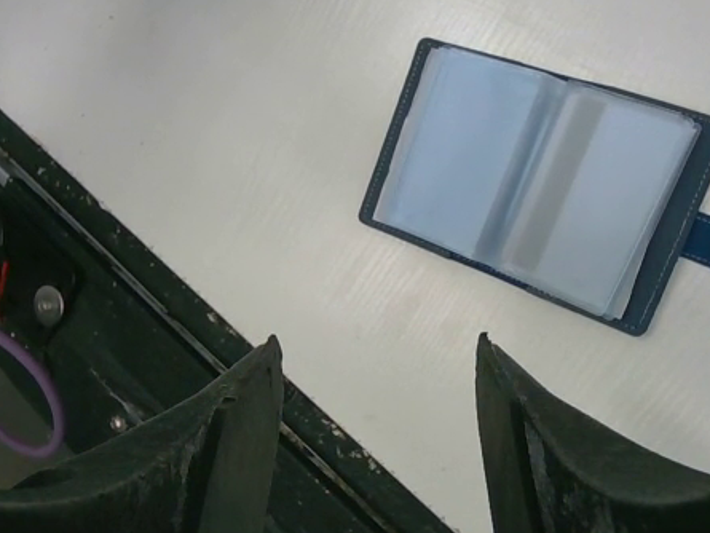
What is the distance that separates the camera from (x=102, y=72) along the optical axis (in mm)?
442

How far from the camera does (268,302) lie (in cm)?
38.1

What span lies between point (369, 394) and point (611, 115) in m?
0.192

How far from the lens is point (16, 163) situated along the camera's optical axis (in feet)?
1.595

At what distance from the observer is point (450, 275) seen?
1.070ft

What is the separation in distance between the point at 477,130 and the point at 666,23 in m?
0.098

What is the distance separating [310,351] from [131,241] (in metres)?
0.156

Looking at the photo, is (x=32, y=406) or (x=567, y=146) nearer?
(x=567, y=146)

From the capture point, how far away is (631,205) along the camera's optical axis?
27.2cm

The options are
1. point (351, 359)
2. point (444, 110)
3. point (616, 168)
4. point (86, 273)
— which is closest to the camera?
point (616, 168)

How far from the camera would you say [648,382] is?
28.1 centimetres

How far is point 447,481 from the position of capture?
32.9cm

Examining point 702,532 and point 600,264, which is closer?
point 702,532

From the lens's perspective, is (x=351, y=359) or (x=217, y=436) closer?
(x=217, y=436)

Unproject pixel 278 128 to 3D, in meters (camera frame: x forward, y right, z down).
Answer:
(0.376, -0.045, -0.081)

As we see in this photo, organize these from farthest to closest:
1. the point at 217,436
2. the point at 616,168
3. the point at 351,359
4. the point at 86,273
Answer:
the point at 86,273 → the point at 351,359 → the point at 616,168 → the point at 217,436

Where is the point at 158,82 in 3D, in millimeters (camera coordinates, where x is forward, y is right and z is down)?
(419, -127, -120)

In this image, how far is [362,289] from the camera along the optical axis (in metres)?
0.351

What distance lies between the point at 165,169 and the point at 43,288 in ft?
0.435

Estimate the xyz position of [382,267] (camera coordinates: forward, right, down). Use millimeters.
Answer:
(345, 15, 1)

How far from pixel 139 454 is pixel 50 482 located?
0.042 ft

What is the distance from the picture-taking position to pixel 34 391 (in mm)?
478

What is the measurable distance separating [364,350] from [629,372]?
0.140 metres
